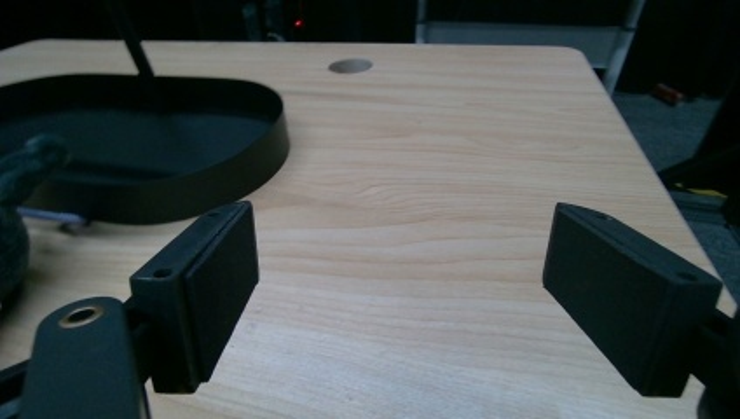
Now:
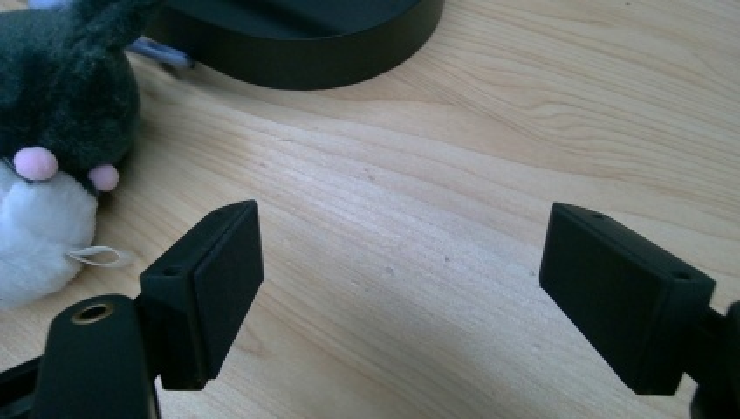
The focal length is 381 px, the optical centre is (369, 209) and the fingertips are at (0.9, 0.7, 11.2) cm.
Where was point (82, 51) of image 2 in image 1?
out of view
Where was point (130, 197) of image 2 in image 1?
[11, 332]
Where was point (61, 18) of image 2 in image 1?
out of view
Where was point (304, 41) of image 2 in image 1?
[171, 178]
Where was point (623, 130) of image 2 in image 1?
[429, 190]
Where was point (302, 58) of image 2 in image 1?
[173, 193]
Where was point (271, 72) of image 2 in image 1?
[152, 211]
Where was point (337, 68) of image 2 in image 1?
[205, 197]
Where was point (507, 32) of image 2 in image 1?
[337, 153]
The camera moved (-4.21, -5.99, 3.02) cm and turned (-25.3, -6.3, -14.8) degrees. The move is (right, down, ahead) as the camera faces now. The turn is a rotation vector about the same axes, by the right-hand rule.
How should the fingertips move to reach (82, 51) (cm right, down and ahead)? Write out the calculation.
In image 1: out of view, so can't triangulate
Depth by eye ≈ 11.9 cm
Right of the camera ≈ -9.1 cm
Down from the camera ≈ -5.0 cm
Offset = (right, down, depth) - fingertips = (-9.1, -5.0, 11.9) - (0.9, 0.7, 11.2) = (-10.0, -5.7, 0.7) cm
Would the fingertips close on that exact spot? no
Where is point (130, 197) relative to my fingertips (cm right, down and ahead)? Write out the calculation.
In image 1: (11, 332)
Lens distortion: small
Without the rotation = (11, 332) rotated by (25.3, 6.3, 14.8) degrees = (83, 76)
Disparity in y = 76 - 197 = -121 px
Pixels from centre = 76 - 209 = -133 px
Depth = (focal length × move down - pixels from centre × move ahead) / disparity = (381 × (-5.99) - (-133) × 3.02) / (-121) = (-2282.19 - (-401.66)) / (-121) = -1880.53 / (-121) = 15.5 cm
Right of the camera = (x - centre x) × depth / focal length = (130 - 369) × 15.5 / 381 = -9.7 cm
Down from the camera = (y - centre y) × depth / focal length = (197 - 209) × 15.5 / 381 = -0.5 cm
Offset = (right, down, depth) - fingertips = (-9.7, -0.5, 15.5) - (0.9, 0.7, 11.2) = (-10.6, -1.2, 4.3) cm
Would the fingertips close on that exact spot? no
